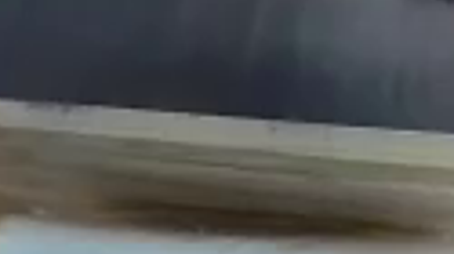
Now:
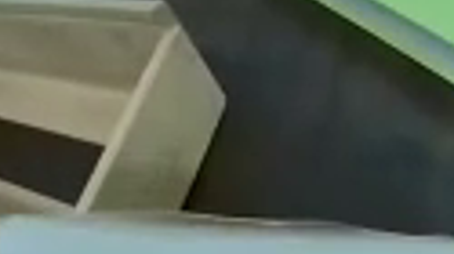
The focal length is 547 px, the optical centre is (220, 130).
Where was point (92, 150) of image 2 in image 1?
out of view
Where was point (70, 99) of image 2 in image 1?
out of view
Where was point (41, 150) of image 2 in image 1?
out of view
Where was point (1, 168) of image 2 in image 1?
out of view
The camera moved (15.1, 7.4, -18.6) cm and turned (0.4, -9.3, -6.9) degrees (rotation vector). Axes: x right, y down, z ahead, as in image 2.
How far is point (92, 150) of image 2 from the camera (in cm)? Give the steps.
Match in image 1: out of view, so can't triangulate
Depth by eye ≈ 29.9 cm
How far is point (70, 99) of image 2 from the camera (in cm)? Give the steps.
Match in image 1: out of view, so can't triangulate
Depth by eye ≈ 32.0 cm
